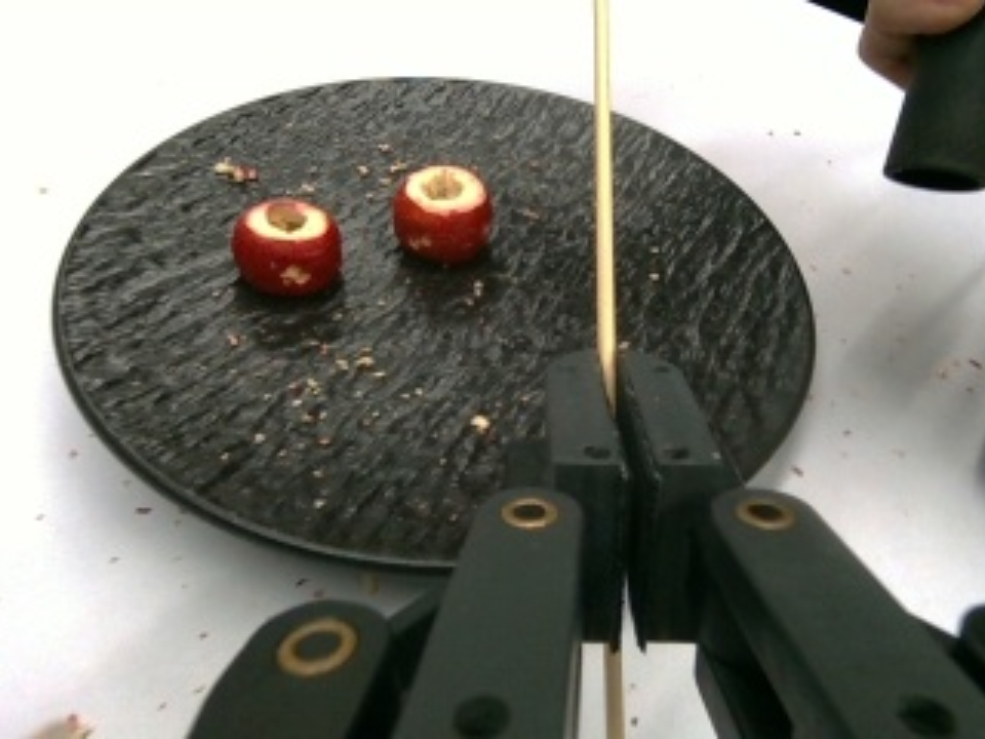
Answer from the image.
Q: How wide is the red cored fruit at column 287, row 238, so I know how far to open the claw? (Unit: cm) Format: JSON
A: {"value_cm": 2.8}
